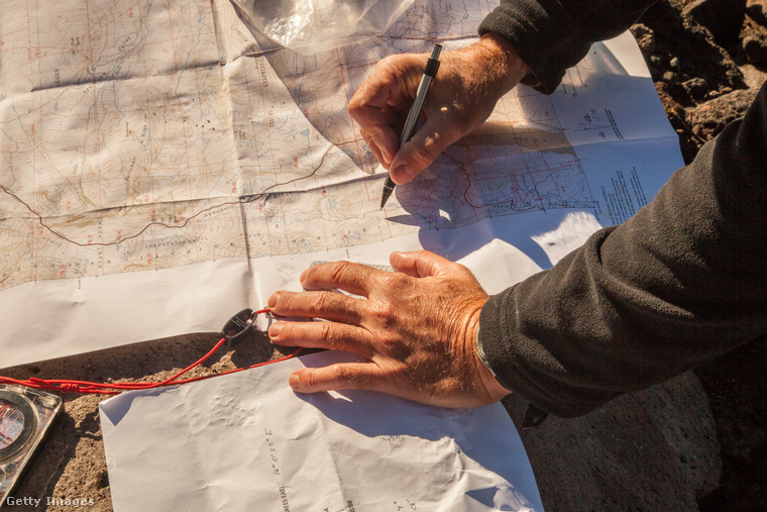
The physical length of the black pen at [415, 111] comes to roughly 0.130m.
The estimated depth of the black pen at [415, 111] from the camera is 0.403m.
